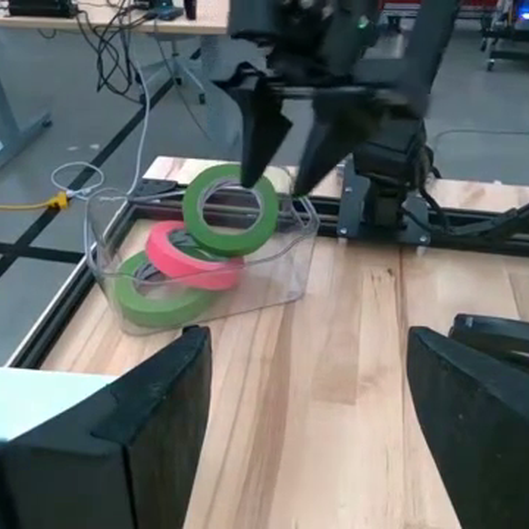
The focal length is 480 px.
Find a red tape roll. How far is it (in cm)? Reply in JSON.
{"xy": [202, 274], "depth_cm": 54.2}
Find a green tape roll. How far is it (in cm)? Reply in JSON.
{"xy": [231, 244], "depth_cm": 57.2}
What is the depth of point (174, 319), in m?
0.55
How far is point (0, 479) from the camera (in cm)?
3.5
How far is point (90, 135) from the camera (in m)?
2.80
